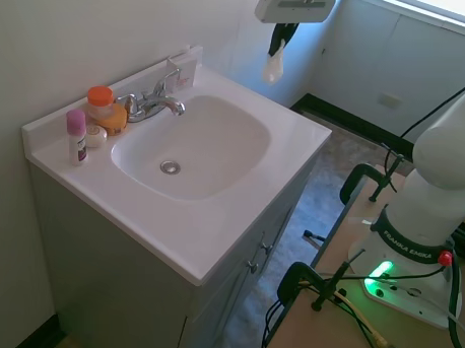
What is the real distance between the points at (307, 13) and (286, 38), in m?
0.071
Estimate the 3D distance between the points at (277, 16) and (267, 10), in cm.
3.8
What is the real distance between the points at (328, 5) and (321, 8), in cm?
1.8
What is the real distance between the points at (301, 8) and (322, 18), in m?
0.085
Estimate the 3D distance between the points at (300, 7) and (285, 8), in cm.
4.0
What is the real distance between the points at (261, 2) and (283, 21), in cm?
8.4
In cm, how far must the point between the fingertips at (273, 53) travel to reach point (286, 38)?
5.3
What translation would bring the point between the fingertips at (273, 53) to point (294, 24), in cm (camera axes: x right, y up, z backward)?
3.6, 4.9, 6.4
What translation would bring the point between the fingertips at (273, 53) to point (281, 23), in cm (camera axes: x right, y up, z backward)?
0.1, 4.5, 8.0
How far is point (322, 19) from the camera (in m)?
0.960
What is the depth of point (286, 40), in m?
0.975
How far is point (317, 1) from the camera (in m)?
0.912
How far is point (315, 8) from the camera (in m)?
0.923
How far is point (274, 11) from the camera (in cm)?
87.9
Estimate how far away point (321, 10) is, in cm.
93.6
